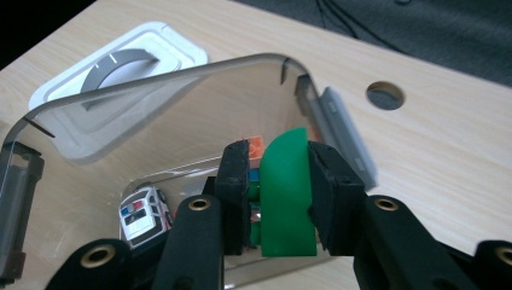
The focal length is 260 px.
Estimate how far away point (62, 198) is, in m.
0.26
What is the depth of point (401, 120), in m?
0.33
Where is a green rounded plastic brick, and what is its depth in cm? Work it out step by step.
Location: (289, 238)
Opposite edges: (285, 133), (288, 255)
Size in pixels = √((288 − 285)² + (255 − 133)²) = 122 px
Physical size ≈ 4.2 cm
Distance = focal length × physical size / size in pixels = 260 × 4.2 / 122 = 9.0 cm
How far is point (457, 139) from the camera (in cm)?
30.8
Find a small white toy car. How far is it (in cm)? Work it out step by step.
Location: (144, 213)
Opposite edges: (121, 226), (166, 203)
Size in pixels = √((166 − 121)² + (226 − 203)²) = 51 px
Physical size ≈ 4.8 cm
Distance = focal length × physical size / size in pixels = 260 × 4.8 / 51 = 24.5 cm
